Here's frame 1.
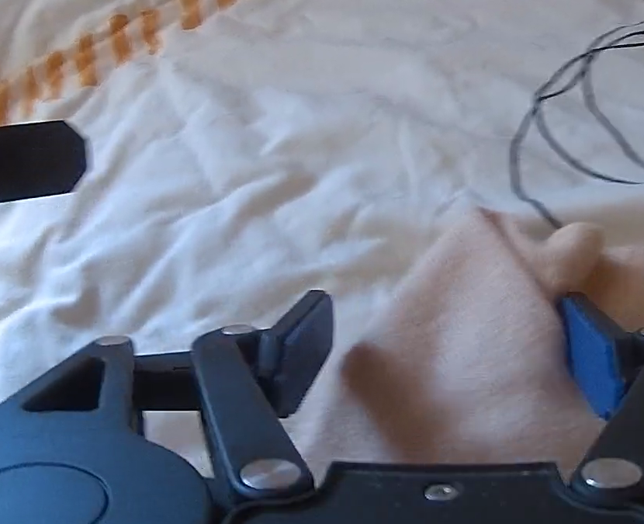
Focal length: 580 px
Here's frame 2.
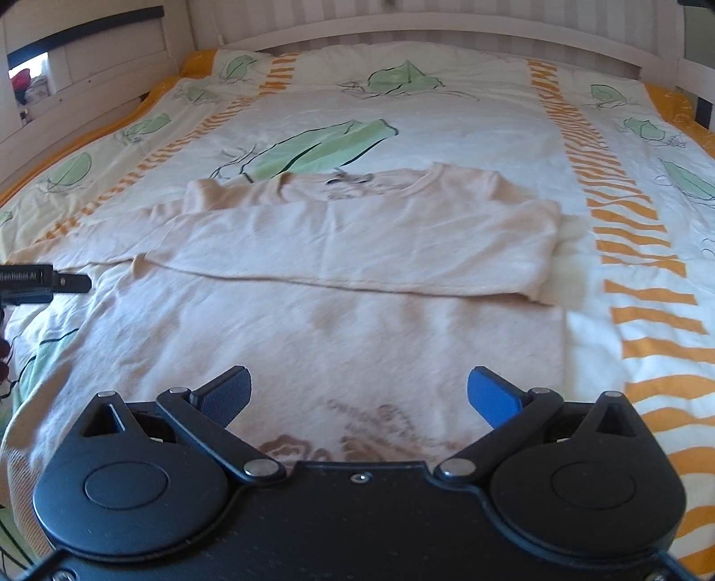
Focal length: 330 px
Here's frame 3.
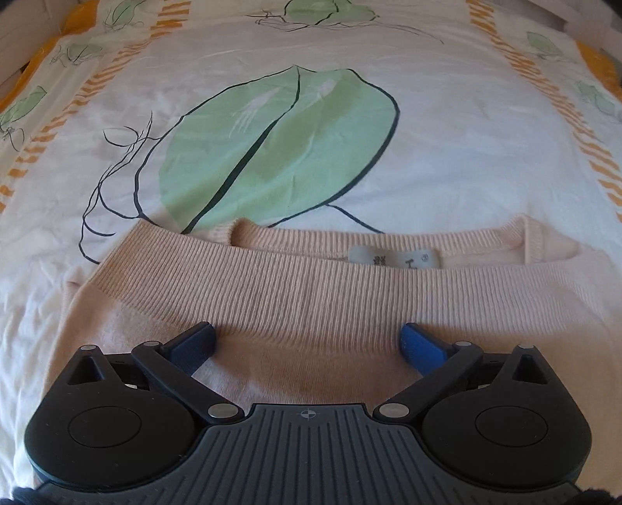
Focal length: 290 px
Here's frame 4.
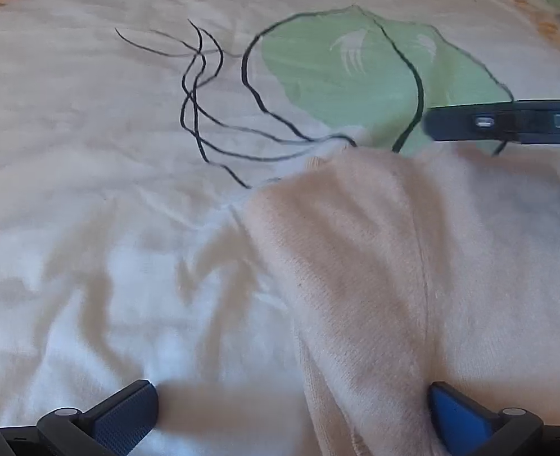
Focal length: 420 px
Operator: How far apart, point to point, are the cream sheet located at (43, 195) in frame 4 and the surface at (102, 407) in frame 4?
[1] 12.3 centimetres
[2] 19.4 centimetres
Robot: 1
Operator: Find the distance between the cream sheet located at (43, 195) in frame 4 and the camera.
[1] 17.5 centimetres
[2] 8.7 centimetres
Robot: 1
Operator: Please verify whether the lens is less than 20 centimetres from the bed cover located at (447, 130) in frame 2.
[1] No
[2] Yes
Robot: 1
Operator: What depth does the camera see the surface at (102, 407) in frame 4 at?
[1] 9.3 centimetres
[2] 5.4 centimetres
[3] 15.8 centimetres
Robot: 1
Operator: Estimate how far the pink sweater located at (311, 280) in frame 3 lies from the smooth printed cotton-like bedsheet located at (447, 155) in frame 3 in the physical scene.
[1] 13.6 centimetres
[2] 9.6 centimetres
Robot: 1
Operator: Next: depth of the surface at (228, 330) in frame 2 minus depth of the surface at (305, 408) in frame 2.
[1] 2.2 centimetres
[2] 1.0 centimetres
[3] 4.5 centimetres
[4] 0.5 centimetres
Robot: 3
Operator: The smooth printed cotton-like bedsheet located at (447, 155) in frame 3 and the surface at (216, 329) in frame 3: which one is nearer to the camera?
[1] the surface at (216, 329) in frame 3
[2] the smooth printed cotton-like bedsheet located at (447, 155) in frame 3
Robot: 1
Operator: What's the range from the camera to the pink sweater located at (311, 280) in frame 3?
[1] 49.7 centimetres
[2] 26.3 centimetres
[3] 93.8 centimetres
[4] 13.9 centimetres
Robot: 4
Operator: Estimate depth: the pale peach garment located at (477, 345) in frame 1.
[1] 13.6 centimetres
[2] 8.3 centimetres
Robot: 1
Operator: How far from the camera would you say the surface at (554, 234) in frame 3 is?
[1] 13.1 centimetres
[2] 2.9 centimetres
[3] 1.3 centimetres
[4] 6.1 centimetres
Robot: 1
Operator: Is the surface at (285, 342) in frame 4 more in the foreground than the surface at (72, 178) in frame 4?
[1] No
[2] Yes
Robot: 2
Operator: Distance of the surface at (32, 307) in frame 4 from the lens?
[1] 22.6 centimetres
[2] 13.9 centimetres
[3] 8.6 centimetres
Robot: 2
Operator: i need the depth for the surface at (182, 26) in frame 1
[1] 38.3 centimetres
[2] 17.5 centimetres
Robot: 1
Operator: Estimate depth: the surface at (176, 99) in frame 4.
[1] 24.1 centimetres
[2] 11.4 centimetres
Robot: 1
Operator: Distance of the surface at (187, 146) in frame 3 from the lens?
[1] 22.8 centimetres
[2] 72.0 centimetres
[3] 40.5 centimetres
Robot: 1
